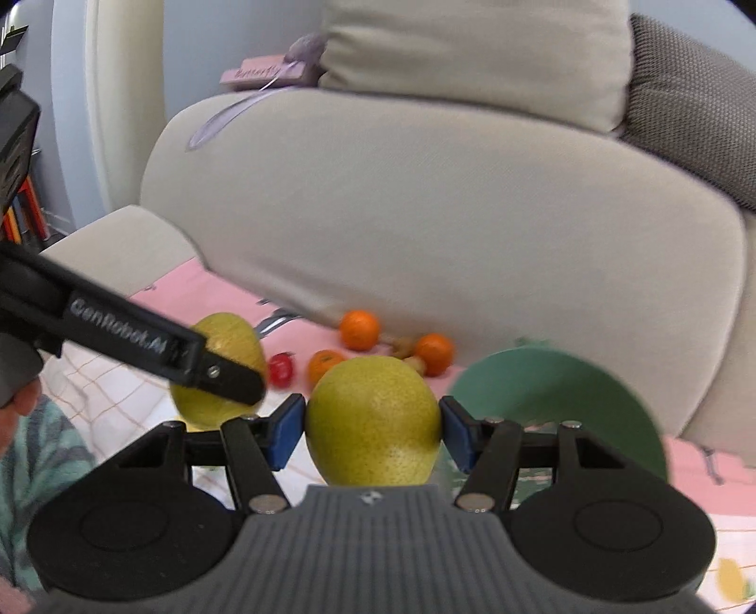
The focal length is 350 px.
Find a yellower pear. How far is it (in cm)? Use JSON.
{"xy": [373, 421], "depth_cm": 11.0}
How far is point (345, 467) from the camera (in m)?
0.109
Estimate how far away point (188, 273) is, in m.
0.469
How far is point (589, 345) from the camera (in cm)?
32.1
